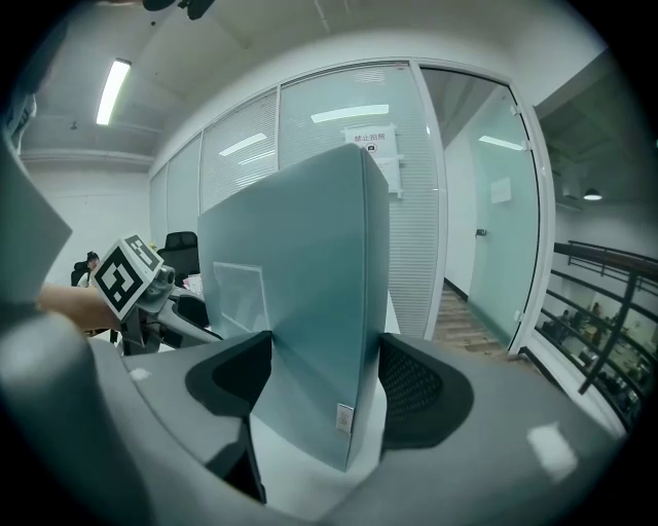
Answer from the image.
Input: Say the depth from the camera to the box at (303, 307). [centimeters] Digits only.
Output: 7.6
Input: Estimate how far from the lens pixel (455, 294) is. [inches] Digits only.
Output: 77.4
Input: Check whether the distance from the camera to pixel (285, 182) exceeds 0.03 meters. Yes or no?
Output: Yes
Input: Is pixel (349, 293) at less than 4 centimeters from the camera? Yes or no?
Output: No
